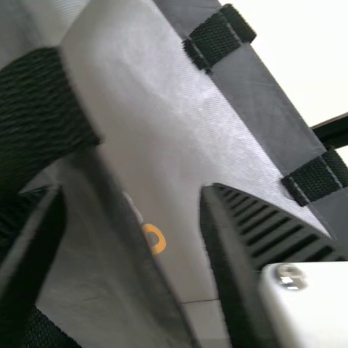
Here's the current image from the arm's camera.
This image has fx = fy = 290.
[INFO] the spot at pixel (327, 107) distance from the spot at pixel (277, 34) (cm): 12.6
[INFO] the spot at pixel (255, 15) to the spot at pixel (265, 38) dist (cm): 3.6
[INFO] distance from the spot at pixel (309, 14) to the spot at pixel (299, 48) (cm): 4.1
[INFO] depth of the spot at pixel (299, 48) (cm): 40.7
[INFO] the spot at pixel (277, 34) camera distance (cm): 41.8
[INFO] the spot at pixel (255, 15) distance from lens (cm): 42.5
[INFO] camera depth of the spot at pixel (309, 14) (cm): 38.9
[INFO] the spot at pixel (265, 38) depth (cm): 42.8
